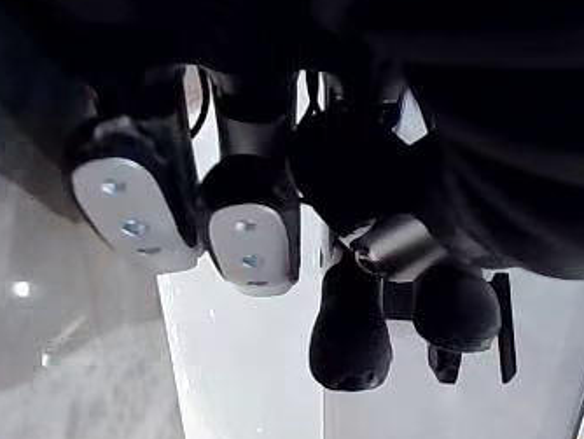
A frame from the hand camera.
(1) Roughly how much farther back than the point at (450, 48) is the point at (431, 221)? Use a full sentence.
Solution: The distance from the camera to the point at (431, 221) exceeds that to the point at (450, 48) by 0.9 inches.
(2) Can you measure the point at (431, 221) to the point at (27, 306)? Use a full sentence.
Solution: The Euclidean distance from the point at (431, 221) to the point at (27, 306) measures 2.7 inches.
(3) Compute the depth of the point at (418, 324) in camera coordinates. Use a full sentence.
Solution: In camera coordinates, the point at (418, 324) has a depth of 4.4 inches.
